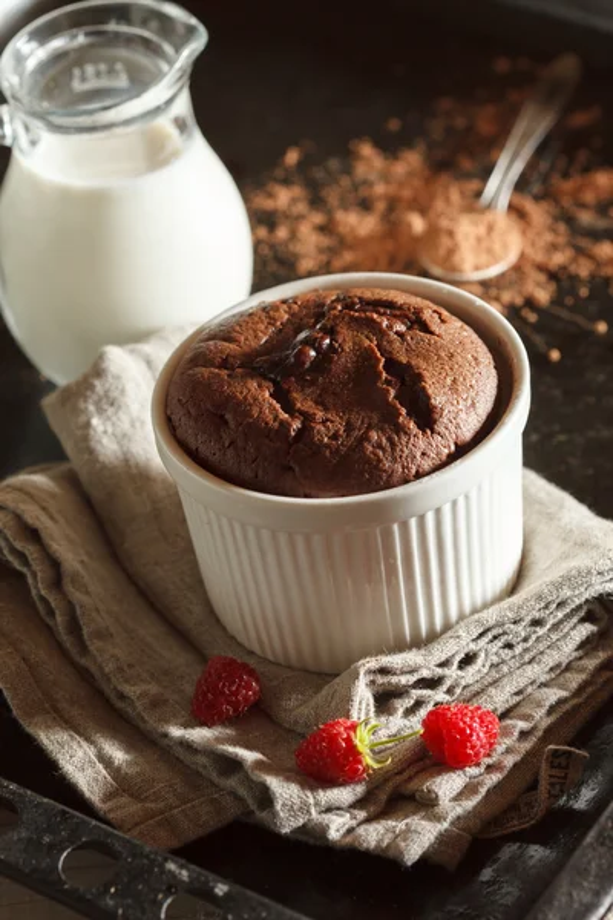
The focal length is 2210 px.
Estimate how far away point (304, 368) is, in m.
0.51
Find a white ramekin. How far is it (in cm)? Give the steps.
Position in the image: (362, 540)
Edges: (221, 617), (527, 411)
Span in the image = sqrt((527 - 221)^2 + (617 - 411)^2) = 369 px
Actual span: about 8.6 cm
Distance from the camera = focal length * actual span / span in the image = 2210 * 8.6 / 369 = 51.5 cm
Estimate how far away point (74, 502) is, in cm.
57.5
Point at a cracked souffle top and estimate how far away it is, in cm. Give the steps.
Position in the image: (333, 393)
Edges: (167, 408), (495, 377)
Span in the image = sqrt((495 - 167)^2 + (408 - 377)^2) = 329 px
Actual span: about 7.6 cm
Distance from the camera = focal length * actual span / span in the image = 2210 * 7.6 / 329 = 51.1 cm
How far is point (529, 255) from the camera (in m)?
0.68
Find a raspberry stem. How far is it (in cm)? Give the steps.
Position in the image: (371, 745)
Edges: (356, 744), (420, 733)
Span in the image = sqrt((420 - 356)^2 + (744 - 733)^2) = 65 px
Actual span: about 1.4 cm
Distance from the camera = focal length * actual span / span in the image = 2210 * 1.4 / 65 = 47.6 cm
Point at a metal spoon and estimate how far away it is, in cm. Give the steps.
Position in the image: (520, 155)
Edges: (457, 281), (570, 54)
Span in the image = sqrt((570 - 457)^2 + (281 - 54)^2) = 254 px
Actual span: about 8.5 cm
Distance from the camera = focal length * actual span / span in the image = 2210 * 8.5 / 254 = 74.0 cm
